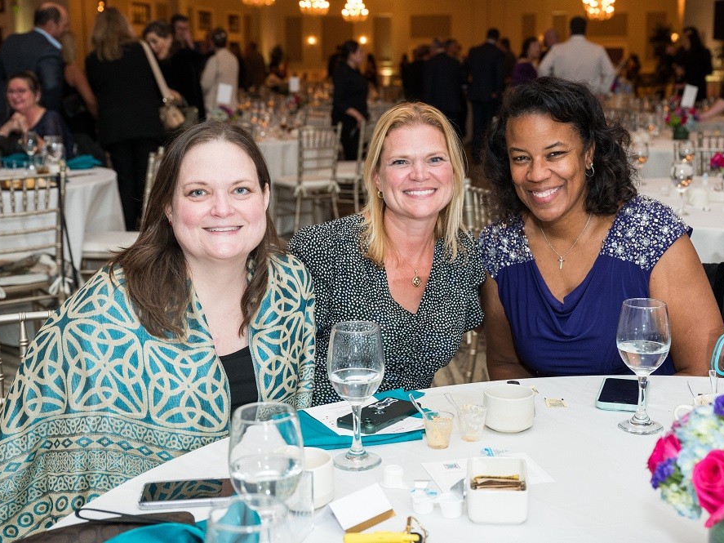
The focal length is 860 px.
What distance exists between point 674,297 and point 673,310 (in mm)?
44

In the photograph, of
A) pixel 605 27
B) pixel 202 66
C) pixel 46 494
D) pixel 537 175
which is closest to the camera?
pixel 46 494

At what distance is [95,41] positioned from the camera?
240 inches

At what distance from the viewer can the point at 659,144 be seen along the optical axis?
658cm

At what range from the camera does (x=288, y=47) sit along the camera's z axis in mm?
22742

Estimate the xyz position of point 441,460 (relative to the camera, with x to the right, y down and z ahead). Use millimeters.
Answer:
(137, 328, 1482)

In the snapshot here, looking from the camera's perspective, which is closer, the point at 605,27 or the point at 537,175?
the point at 537,175

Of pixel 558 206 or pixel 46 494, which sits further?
pixel 558 206

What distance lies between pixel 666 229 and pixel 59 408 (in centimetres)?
159

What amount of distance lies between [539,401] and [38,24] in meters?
5.90

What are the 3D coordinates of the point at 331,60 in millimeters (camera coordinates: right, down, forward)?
(-573, -4012, 16242)

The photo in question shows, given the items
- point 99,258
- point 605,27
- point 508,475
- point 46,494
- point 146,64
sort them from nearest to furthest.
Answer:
point 508,475 → point 46,494 → point 99,258 → point 146,64 → point 605,27

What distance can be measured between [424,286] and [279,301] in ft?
1.72

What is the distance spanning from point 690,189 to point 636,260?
1895mm

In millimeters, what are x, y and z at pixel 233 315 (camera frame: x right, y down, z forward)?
(-295, 101, 1963)

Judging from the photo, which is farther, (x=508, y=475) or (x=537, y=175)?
(x=537, y=175)

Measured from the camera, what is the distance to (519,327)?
2423 millimetres

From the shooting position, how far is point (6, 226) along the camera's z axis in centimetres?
436

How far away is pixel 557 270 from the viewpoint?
2426 mm

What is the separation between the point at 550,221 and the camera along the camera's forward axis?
2406 millimetres

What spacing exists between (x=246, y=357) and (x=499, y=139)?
3.44 feet

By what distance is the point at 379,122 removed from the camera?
2.43 metres

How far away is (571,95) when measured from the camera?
2297 millimetres
